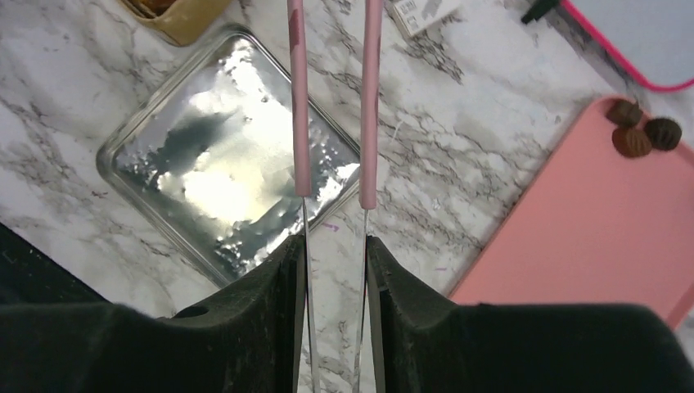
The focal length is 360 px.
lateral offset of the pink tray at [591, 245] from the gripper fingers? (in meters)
right: 0.253 metres
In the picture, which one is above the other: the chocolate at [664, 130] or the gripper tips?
the chocolate at [664, 130]
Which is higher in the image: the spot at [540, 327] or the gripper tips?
the gripper tips
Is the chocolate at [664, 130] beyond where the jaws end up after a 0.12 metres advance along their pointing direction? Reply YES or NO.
YES
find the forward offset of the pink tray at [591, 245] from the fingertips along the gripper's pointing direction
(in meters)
0.113 metres
